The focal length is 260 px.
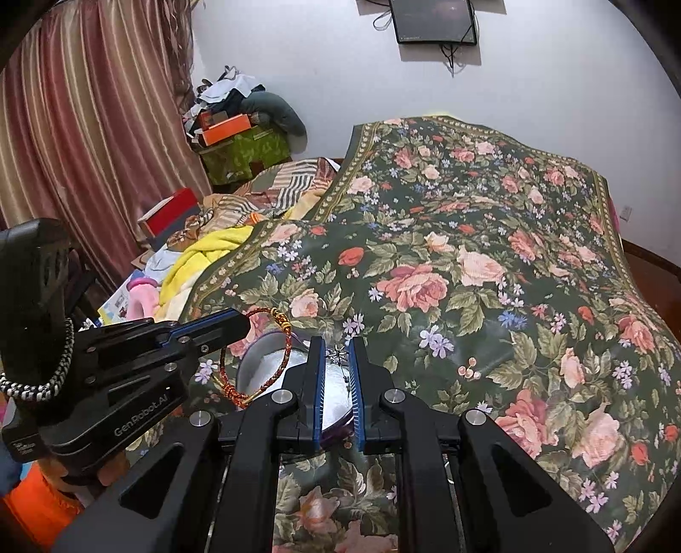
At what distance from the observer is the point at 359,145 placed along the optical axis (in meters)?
0.596

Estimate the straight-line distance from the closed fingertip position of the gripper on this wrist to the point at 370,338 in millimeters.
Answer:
92

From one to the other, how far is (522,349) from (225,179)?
1.744m

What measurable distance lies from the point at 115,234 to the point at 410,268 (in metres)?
1.710

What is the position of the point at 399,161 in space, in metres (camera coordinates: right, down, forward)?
(0.154, -0.276, 0.546)

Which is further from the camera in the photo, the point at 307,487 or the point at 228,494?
the point at 307,487

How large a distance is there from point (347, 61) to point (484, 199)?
127.0cm

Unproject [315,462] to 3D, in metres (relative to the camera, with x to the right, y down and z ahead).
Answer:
(-0.012, 0.131, 0.157)

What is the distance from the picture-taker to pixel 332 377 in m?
0.183

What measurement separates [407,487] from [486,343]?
0.548ft

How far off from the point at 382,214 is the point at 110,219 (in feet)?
5.264

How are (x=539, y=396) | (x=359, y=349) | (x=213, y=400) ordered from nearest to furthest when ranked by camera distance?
(x=359, y=349) → (x=539, y=396) → (x=213, y=400)

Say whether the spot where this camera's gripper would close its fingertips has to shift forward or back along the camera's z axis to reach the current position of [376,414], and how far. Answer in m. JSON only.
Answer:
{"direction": "back", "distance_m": 0.055}

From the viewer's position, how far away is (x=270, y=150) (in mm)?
1492

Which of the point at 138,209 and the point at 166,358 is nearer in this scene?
the point at 166,358

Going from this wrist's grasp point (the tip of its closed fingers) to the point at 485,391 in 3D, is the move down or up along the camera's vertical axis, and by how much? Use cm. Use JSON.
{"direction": "down", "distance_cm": 4.5}

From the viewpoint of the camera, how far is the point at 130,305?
0.546 metres

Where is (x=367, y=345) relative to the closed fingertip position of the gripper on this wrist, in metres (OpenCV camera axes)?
(0.029, 0.017, 0.085)

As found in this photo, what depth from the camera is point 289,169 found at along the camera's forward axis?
1043 millimetres

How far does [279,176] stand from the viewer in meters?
1.043

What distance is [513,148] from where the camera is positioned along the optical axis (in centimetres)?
50.2

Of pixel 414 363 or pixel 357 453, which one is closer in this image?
pixel 357 453

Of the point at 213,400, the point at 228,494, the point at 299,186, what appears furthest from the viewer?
the point at 299,186

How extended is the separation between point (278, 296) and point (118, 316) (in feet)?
2.366

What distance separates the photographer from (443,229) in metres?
0.286

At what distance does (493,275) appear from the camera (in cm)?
21.8

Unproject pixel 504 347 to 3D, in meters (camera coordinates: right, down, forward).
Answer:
(0.134, 0.052, 0.168)
